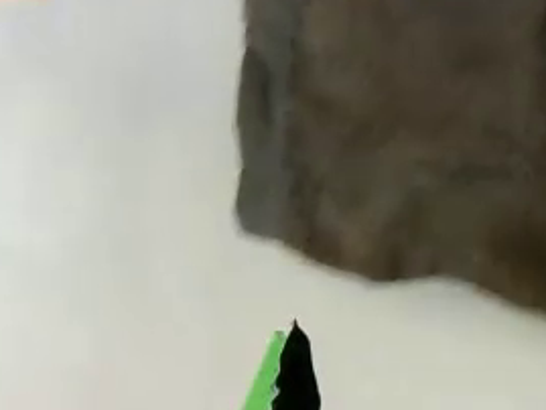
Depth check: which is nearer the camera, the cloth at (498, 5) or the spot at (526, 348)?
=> the cloth at (498, 5)
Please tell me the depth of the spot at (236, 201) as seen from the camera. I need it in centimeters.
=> 27.2 centimeters
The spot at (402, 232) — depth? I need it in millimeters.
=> 226 millimeters
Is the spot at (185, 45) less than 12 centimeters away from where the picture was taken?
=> no
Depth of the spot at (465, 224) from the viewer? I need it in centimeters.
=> 21.2 centimeters
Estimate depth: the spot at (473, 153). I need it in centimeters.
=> 20.4 centimeters
